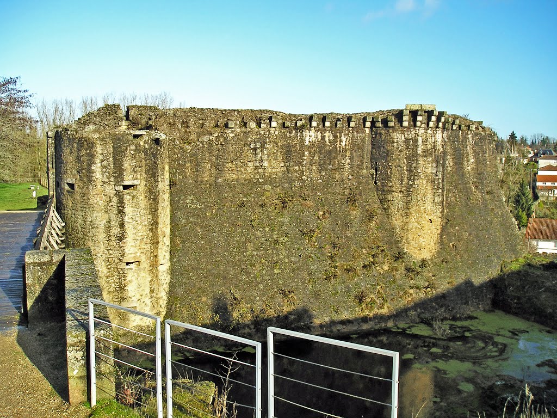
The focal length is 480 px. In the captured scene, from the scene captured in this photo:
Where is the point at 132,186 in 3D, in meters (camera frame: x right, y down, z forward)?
(-3.46, -0.52, 11.30)

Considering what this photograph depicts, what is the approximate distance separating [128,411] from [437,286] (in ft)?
38.7

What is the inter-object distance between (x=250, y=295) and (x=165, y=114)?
18.1 feet

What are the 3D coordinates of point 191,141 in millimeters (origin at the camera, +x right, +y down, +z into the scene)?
(-2449, -1899, 13328)

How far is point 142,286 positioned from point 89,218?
84.7 inches

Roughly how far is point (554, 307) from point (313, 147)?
8877 millimetres

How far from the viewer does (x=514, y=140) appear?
74.2 meters

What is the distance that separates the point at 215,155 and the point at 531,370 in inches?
387

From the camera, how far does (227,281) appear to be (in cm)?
1317

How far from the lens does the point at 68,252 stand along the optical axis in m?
8.66

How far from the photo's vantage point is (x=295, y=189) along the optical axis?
1435 centimetres

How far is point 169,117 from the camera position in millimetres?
13102

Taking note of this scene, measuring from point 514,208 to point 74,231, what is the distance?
43190 millimetres

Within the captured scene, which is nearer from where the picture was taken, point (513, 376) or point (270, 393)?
point (270, 393)

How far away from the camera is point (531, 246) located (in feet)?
65.8

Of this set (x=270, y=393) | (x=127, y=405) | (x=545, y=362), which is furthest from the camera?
(x=545, y=362)

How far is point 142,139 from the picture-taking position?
37.4ft

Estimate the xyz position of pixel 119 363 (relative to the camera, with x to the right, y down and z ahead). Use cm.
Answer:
(-342, 334, 1024)

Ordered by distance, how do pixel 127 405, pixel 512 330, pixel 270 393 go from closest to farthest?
pixel 270 393, pixel 127 405, pixel 512 330

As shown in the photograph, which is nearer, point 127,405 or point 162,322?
point 127,405

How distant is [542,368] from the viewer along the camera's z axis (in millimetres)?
11625

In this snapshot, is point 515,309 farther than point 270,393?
Yes

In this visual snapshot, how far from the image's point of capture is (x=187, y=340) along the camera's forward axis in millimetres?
12367
